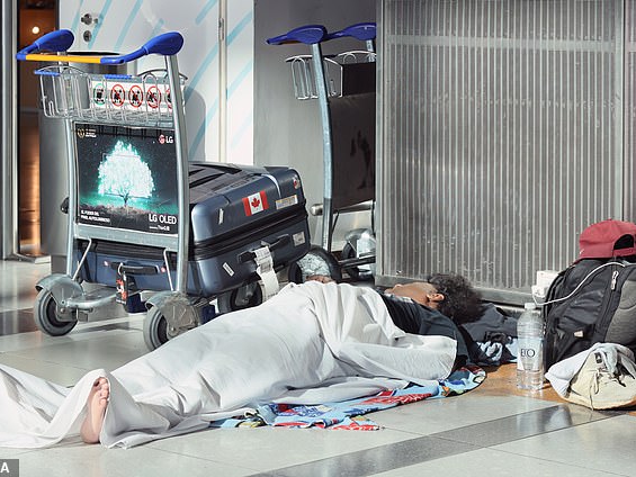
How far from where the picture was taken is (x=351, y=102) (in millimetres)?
6965

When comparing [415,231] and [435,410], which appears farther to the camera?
[415,231]

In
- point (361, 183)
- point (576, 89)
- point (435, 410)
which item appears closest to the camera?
point (435, 410)

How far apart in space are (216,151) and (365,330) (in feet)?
7.93

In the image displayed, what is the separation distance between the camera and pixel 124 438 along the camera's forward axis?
162 inches

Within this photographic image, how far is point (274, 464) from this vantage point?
396cm

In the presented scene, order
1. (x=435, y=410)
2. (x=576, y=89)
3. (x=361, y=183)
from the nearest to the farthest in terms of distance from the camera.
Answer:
1. (x=435, y=410)
2. (x=576, y=89)
3. (x=361, y=183)

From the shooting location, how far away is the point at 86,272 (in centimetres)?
608

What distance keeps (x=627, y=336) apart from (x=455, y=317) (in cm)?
78

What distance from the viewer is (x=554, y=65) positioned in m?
5.75

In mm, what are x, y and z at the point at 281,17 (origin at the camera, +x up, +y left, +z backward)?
(1176, 192, -7352)

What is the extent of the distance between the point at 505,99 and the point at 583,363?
1.55 m

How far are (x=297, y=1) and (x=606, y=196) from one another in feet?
8.37

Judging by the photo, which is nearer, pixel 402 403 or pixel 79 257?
pixel 402 403

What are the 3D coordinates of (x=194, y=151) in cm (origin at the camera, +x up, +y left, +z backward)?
(46, 65, -725)

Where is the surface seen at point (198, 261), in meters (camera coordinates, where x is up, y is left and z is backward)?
(-0.10, 0.50, -5.74)

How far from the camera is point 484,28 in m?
5.96

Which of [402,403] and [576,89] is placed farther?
[576,89]

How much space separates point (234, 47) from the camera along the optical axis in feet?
23.1

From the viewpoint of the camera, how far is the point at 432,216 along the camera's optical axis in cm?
624

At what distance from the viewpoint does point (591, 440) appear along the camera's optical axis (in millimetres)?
4261

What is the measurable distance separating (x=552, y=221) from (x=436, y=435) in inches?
69.2

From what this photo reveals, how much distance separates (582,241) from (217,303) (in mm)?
1653
